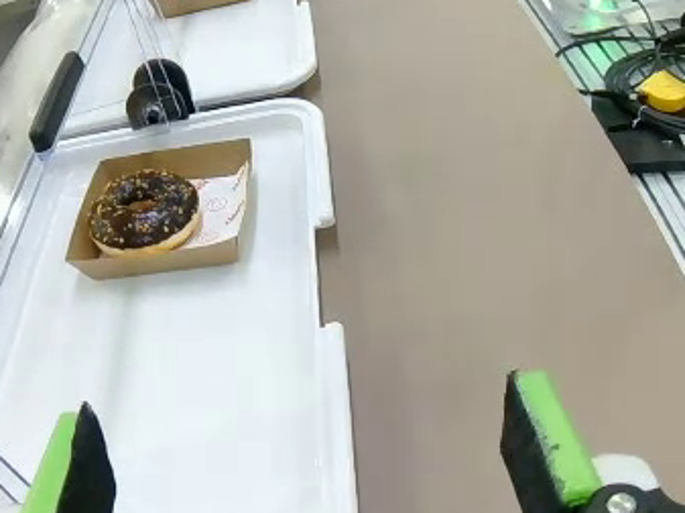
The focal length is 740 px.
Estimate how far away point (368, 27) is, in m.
0.804
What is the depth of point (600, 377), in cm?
40.9
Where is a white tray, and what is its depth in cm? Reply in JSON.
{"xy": [208, 373], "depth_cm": 48.3}
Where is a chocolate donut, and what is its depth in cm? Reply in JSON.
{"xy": [145, 212], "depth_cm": 58.8}
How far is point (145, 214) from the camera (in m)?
0.583
